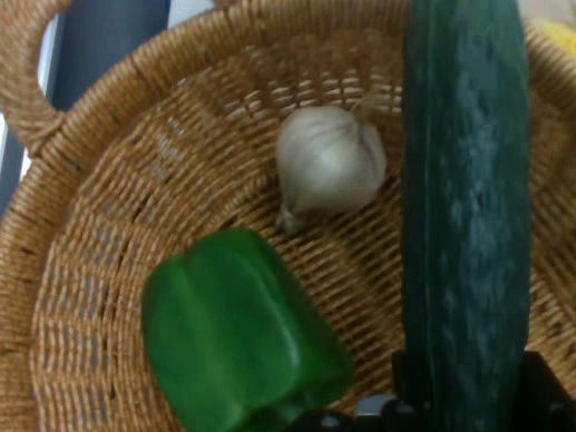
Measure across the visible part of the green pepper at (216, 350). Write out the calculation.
Actual span ~ 6.5 cm
Opposite edges: (159, 385), (306, 296)
Span in pixels = sqrt((306 - 159)**2 + (385 - 296)**2) = 172 px
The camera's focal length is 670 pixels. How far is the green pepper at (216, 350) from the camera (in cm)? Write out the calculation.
Distance = focal length * actual span / span in pixels = 670 * 6.5 / 172 = 25.3 cm
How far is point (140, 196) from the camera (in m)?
0.300
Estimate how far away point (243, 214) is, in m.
0.318
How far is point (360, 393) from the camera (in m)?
0.292
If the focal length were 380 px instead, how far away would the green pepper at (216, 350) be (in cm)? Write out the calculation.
Distance = focal length * actual span / span in pixels = 380 * 6.5 / 172 = 14.4 cm
